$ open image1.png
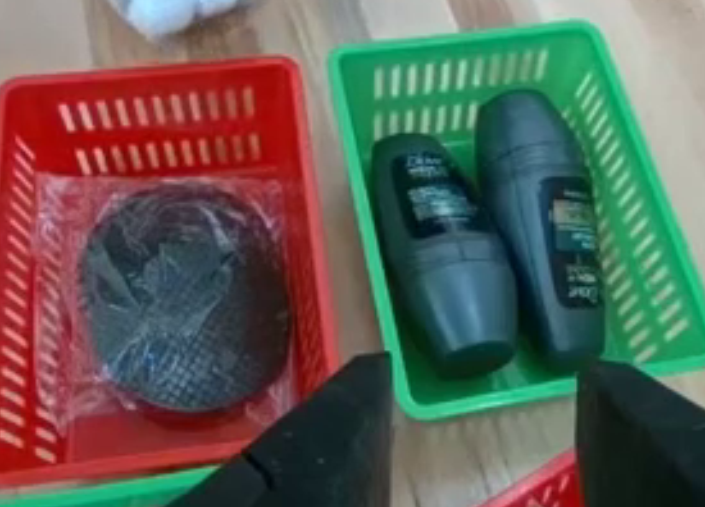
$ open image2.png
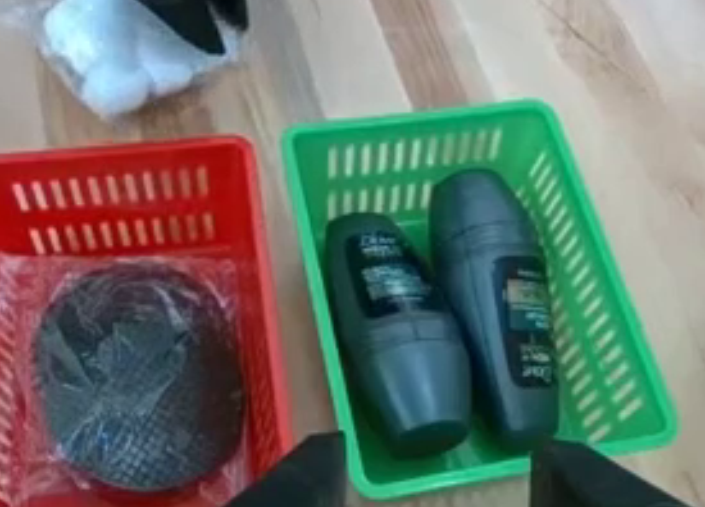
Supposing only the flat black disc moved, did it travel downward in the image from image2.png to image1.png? no
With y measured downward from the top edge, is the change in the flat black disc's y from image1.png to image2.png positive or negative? positive
